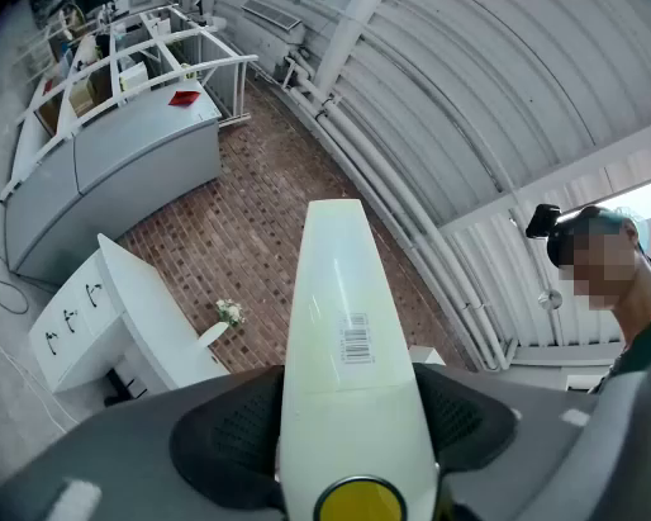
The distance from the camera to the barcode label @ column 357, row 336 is 0.09 meters.
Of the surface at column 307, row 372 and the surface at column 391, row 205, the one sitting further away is the surface at column 391, row 205.
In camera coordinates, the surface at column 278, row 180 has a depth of 1.59 meters.
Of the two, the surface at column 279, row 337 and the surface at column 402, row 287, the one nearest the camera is the surface at column 279, row 337.
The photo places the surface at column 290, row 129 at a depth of 1.82 meters.
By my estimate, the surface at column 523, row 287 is 1.28 meters from the camera.
